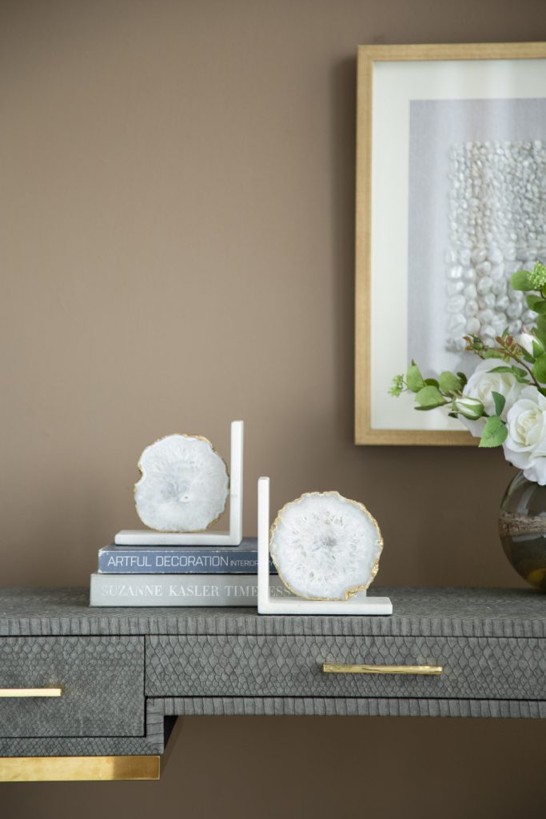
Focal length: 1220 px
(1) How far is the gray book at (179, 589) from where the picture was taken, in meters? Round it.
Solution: 1.34 meters
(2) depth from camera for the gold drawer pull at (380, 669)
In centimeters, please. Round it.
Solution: 127 centimeters
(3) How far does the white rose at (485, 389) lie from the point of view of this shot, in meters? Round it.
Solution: 1.38 meters
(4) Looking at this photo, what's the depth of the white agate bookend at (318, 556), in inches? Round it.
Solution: 52 inches
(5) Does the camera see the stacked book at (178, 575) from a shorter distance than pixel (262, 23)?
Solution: Yep
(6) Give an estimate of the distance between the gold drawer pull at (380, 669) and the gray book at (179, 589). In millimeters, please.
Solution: 237 millimeters
